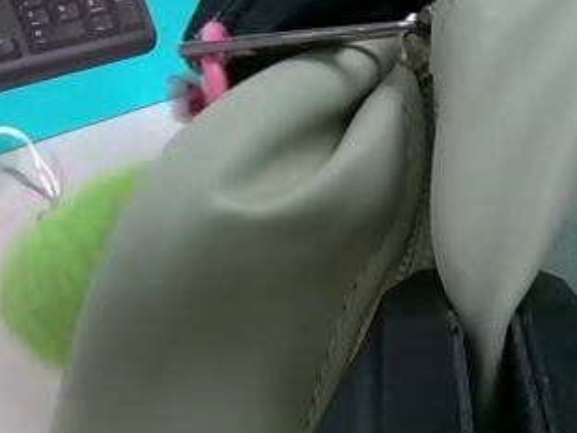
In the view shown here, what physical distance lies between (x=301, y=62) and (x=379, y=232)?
29 millimetres

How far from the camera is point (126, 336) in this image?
0.322 feet

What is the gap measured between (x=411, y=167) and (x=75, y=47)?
0.374 metres

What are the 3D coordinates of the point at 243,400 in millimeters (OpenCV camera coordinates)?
(-6, 25, 101)

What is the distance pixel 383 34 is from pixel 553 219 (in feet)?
0.151

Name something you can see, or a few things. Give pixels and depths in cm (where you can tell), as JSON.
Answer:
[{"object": "green pouch", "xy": [290, 346], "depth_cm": 10.0}, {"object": "green plush keychain", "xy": [56, 262]}]

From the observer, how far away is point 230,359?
0.100 m

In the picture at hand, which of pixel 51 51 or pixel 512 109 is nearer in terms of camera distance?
pixel 512 109

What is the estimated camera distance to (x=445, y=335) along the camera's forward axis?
0.230ft

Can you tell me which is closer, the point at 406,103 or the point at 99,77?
the point at 406,103

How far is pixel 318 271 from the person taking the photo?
0.320 feet

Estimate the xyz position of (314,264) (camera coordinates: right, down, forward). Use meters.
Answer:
(0.004, 0.006, 0.097)

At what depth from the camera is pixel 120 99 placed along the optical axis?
46.7cm

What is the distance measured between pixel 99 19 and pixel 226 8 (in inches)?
13.43

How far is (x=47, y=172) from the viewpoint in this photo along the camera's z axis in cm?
41.2

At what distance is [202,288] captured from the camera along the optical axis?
96mm

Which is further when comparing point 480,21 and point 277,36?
point 277,36

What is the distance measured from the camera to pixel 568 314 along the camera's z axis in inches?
2.83
